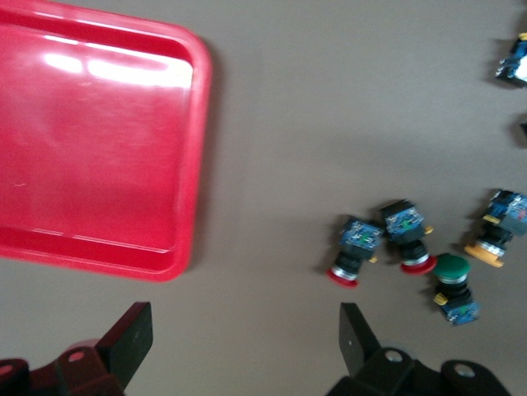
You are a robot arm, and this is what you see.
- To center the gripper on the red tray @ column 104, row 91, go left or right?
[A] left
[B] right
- A
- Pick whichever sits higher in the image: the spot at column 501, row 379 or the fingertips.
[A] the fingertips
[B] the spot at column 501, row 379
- A
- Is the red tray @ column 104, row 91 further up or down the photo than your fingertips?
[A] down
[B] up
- B
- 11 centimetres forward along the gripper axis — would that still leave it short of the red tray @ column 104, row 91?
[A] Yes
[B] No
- A
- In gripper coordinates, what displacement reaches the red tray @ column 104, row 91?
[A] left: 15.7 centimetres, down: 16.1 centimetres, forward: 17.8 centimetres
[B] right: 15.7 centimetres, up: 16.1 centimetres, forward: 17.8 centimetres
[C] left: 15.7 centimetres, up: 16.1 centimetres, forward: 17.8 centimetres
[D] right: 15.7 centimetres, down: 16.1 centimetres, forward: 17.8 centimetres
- C
